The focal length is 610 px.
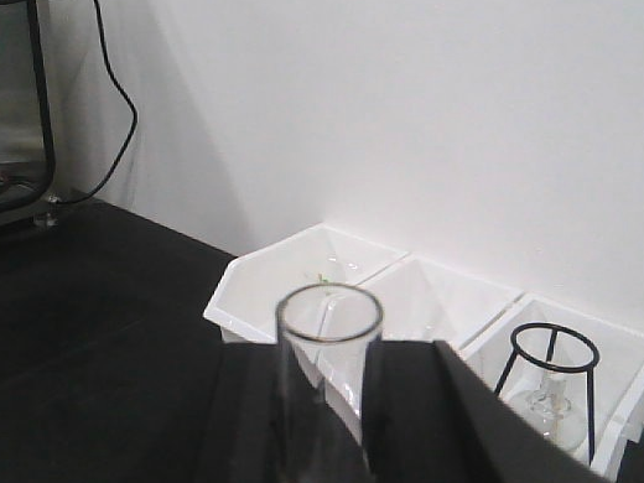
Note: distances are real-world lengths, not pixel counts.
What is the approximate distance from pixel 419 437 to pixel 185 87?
1.002 meters

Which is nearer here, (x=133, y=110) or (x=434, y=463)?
(x=434, y=463)

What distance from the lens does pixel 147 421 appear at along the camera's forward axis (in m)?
0.670

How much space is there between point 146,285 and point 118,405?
286mm

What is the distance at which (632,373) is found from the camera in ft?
2.105

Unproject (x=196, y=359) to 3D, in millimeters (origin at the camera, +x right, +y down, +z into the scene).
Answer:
(-158, 149, 776)

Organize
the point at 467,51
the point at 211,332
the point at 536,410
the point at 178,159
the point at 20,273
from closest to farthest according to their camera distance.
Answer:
the point at 536,410
the point at 467,51
the point at 211,332
the point at 20,273
the point at 178,159

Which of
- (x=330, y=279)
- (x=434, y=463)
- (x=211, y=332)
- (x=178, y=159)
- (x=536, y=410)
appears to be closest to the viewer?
(x=434, y=463)

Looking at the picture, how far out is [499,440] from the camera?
0.268ft

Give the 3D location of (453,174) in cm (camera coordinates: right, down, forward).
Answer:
(16.3, -8.3, 75.3)

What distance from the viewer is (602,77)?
61.6 centimetres

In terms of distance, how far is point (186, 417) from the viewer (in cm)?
9.5

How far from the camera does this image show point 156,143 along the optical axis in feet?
3.640

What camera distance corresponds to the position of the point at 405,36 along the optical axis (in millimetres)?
738

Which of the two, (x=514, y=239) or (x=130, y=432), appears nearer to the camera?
(x=130, y=432)

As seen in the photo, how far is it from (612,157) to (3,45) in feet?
3.022

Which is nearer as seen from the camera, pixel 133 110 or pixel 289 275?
pixel 289 275

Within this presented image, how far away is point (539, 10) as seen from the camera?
0.634 meters

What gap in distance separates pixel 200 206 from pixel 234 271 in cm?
33.9

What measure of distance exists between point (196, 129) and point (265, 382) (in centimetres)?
97.3

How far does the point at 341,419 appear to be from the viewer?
0.345 feet

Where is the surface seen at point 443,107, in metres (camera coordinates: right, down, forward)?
(0.147, -0.162, 0.735)

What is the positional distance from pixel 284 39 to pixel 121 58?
396 mm
